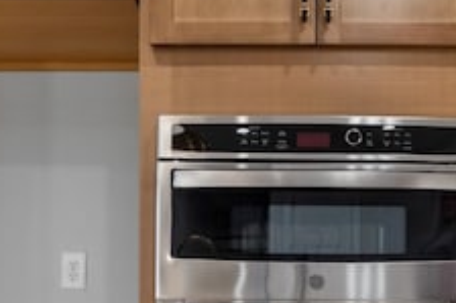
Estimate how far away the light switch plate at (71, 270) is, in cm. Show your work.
Endpoints: (73, 251), (73, 289)
Real size: about 12.1 cm
Apparent size = 289 - 251 = 38 px
Focal length: about 760 px
Depth = focal length * real size / apparent size = 760 * 12.1 / 38 = 242.0 cm
